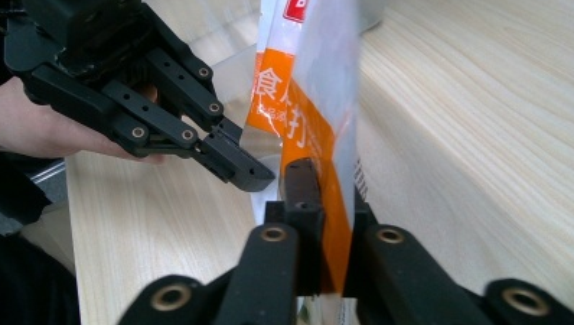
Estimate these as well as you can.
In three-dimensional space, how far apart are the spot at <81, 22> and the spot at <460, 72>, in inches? around 10.9 inches
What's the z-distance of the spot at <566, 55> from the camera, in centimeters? around 25.8 centimeters
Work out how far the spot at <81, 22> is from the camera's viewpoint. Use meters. around 0.133 meters
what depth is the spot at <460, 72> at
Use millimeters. around 270 millimeters
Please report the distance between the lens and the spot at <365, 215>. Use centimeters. around 7.9 centimeters
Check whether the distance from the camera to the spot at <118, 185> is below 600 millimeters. yep
